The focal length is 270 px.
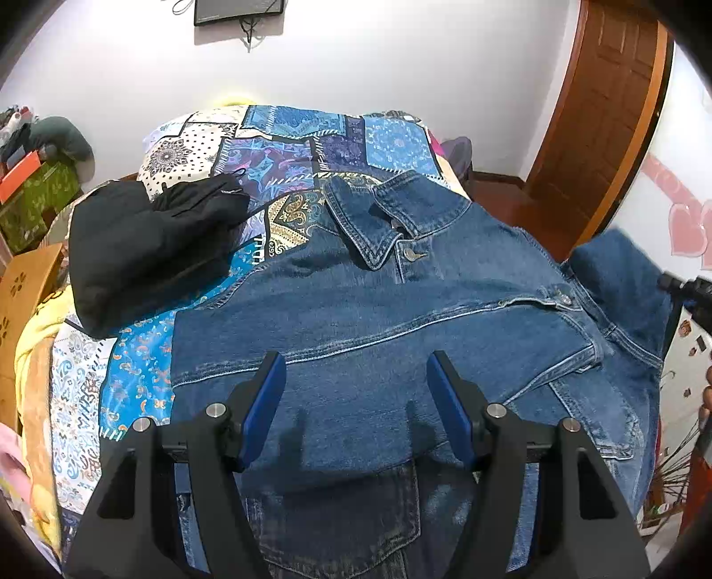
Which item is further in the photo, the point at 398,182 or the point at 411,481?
the point at 398,182

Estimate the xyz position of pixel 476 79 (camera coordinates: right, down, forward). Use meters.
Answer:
(0.714, -1.247, 1.168)

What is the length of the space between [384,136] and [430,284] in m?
0.51

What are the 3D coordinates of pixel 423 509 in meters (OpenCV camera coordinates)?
(0.040, 0.133, 0.120)

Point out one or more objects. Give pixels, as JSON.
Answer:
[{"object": "patchwork quilt", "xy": [285, 156]}]

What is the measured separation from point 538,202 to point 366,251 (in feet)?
6.99

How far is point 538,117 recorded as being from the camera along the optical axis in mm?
1439

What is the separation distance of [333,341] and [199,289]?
7.85 inches

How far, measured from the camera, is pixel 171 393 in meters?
0.22

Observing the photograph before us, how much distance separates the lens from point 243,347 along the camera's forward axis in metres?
0.22

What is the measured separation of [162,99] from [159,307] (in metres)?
1.26

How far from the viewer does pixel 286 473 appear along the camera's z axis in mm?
147

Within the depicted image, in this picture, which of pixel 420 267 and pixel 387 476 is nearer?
pixel 387 476

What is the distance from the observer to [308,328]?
233mm

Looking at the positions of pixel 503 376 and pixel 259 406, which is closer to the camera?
pixel 259 406

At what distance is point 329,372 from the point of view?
0.20 meters

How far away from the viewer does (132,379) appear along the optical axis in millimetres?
220

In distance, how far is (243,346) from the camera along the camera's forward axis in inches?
8.83
